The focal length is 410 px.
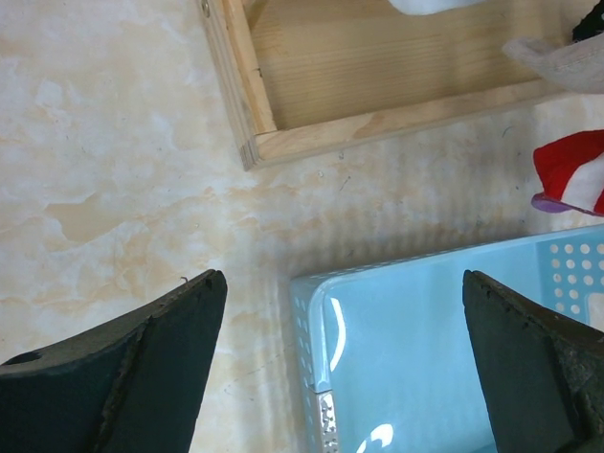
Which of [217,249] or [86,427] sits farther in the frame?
[217,249]

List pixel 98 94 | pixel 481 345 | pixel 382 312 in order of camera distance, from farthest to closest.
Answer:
pixel 382 312, pixel 98 94, pixel 481 345

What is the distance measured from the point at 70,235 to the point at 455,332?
0.313 metres

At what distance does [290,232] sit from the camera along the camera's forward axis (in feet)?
1.049

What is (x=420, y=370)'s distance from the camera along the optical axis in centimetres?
35.2

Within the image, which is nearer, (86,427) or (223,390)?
(86,427)

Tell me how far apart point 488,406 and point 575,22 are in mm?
484

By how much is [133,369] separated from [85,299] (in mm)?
213

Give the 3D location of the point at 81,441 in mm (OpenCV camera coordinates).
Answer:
(-36, 36, 72)

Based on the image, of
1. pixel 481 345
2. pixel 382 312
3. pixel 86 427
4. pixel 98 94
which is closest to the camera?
pixel 86 427

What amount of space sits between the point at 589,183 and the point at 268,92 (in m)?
0.223

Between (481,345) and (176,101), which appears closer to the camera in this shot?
(481,345)

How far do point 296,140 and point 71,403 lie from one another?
0.716ft

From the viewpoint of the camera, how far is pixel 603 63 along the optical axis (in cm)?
11.8

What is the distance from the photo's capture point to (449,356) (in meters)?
0.362

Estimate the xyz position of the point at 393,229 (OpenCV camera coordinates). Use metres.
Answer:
(0.079, 0.002, 0.350)

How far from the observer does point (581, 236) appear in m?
0.354

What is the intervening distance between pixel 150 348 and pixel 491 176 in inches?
14.71

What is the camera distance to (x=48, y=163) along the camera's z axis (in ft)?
0.886

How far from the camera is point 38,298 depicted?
26.6 centimetres

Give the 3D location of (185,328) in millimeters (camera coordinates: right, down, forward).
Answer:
(-31, 27, 115)

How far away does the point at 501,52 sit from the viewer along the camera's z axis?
1.277ft

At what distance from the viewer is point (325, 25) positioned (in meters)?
0.328
